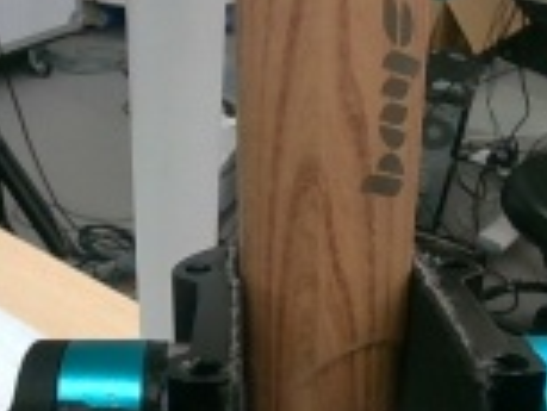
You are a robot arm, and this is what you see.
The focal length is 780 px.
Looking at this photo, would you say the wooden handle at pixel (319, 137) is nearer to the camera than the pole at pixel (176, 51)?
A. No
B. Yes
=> B
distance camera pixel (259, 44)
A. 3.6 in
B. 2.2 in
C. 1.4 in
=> A
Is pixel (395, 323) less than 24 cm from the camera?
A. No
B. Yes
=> B
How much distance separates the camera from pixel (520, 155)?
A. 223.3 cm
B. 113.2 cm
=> A
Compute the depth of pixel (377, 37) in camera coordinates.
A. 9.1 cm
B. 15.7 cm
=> A
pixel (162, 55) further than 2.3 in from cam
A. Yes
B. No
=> A
